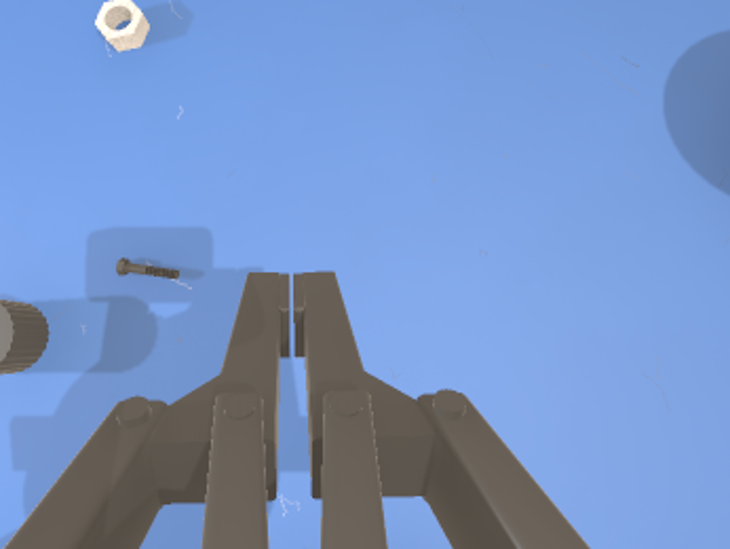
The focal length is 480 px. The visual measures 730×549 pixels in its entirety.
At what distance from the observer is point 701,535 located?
0.639 ft

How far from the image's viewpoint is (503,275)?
202 mm

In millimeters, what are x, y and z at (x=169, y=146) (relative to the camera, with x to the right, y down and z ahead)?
(-86, -57, 199)

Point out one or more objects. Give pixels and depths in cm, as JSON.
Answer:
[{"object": "bolt", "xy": [142, 269], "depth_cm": 18.7}, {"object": "nut", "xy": [117, 17], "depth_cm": 20.2}]

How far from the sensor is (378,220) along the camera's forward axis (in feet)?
0.661

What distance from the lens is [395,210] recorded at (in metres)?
0.203

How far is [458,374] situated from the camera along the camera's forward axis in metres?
0.196

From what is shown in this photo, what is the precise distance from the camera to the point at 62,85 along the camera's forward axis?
200 millimetres

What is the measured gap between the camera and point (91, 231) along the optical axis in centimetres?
19.2

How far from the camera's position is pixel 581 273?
204 mm

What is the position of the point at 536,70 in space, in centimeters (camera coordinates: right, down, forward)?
(7.4, -9.1, 21.5)
